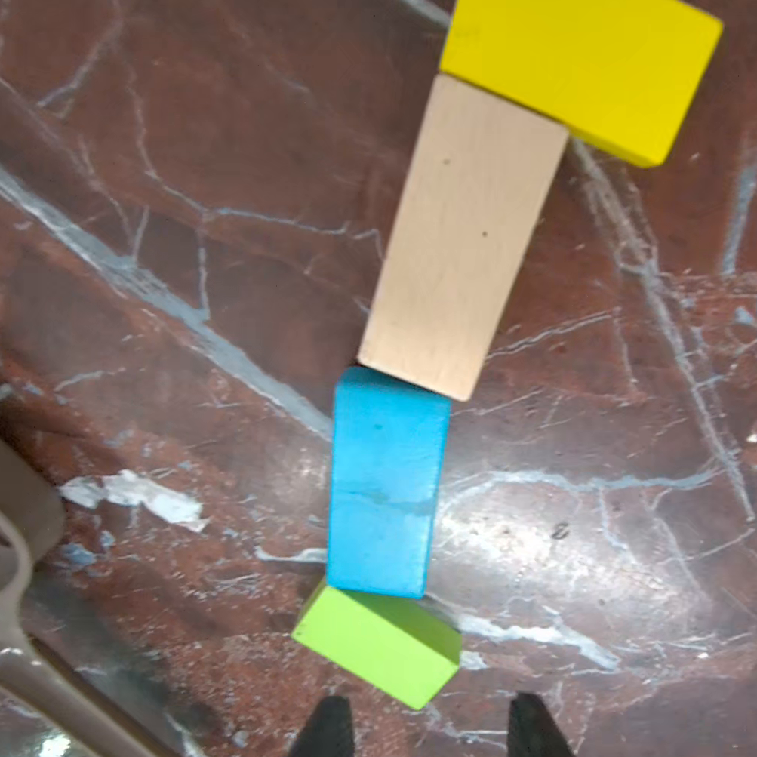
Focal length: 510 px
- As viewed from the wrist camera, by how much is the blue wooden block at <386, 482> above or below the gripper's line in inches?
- Up: 0.6 in
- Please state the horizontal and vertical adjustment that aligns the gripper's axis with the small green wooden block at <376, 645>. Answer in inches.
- Left: 0.7 in and down: 1.6 in
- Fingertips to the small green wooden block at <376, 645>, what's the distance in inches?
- Roughly 2.7 in
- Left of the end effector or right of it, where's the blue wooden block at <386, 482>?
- Left
